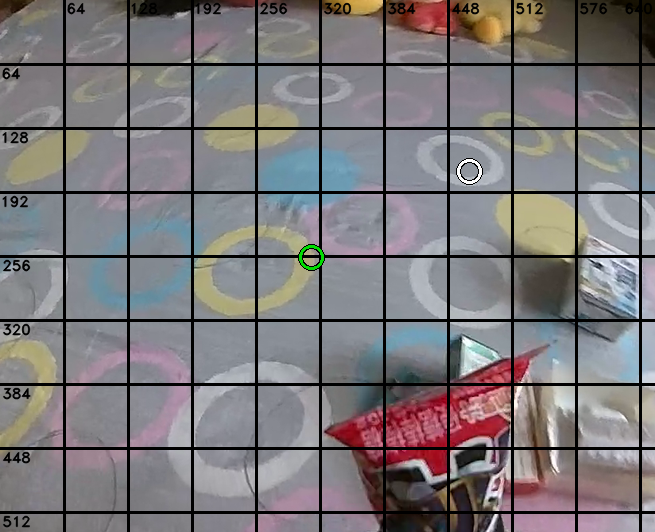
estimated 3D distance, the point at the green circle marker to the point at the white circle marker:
22.7 cm
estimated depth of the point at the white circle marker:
53.9 cm
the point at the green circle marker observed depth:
43.2 cm
